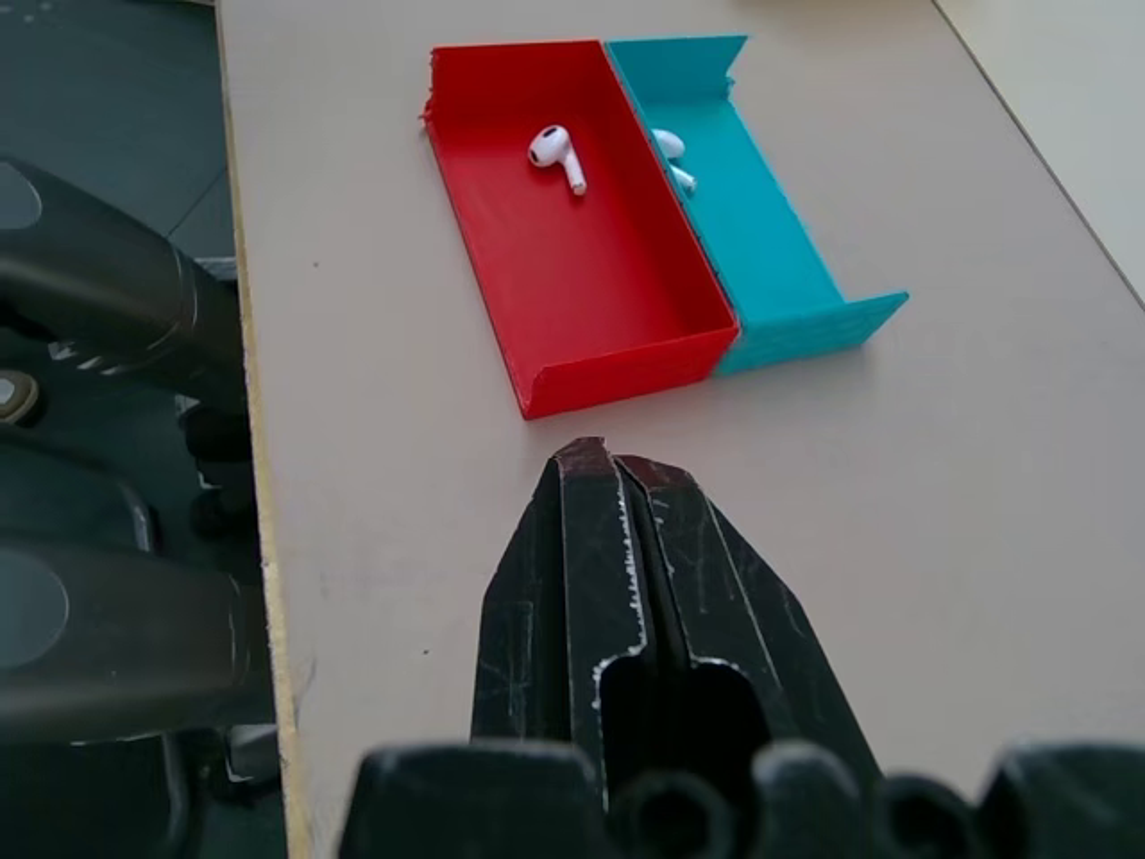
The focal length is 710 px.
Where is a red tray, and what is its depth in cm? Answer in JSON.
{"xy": [605, 303], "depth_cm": 26.8}
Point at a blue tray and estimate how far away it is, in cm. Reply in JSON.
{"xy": [805, 294], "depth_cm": 29.1}
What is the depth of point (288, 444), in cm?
22.3
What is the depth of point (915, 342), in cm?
29.2
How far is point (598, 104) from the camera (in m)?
0.303
